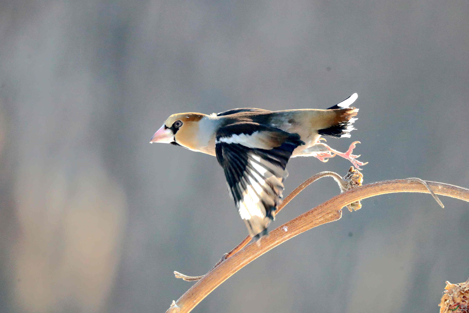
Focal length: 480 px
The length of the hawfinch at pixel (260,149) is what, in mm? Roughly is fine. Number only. 167
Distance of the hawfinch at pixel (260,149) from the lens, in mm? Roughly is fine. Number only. 369
